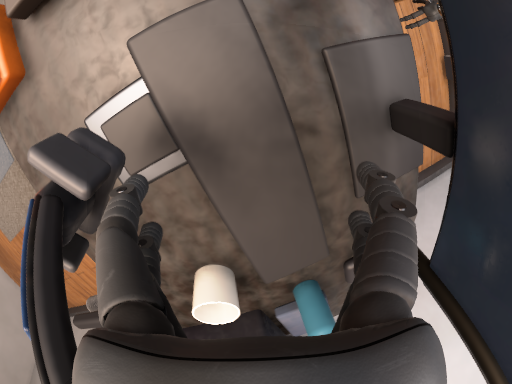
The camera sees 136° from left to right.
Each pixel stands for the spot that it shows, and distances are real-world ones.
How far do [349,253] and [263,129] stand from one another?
0.354 metres

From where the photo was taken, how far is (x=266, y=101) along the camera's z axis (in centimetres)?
24.8

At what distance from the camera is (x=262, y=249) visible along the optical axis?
0.363 m

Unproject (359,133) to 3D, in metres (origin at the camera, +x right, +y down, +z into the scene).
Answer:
(0.158, -0.089, 0.295)

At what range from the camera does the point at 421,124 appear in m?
0.218

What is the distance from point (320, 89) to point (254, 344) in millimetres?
303

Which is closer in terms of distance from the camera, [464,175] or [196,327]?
[464,175]

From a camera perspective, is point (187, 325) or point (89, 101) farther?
point (187, 325)

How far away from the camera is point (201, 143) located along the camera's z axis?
25.8cm

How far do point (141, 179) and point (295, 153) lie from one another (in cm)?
21.5

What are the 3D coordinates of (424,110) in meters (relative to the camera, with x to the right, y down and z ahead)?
(0.227, -0.110, 0.213)

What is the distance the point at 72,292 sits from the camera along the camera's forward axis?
143.9 centimetres

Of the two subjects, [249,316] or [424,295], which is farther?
[424,295]

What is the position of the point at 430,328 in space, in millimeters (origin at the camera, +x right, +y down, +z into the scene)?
(35, 27, 27)

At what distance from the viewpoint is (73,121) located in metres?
0.223

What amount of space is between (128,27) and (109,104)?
0.106m

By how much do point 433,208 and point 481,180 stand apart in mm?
1388

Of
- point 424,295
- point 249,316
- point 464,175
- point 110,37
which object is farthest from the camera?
point 424,295

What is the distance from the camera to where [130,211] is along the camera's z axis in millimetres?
87

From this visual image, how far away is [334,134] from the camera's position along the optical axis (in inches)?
11.93

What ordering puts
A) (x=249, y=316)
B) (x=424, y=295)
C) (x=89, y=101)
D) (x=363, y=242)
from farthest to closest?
(x=424, y=295) > (x=249, y=316) > (x=89, y=101) > (x=363, y=242)

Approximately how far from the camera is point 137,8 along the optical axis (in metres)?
0.172

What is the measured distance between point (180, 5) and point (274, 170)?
0.258 m
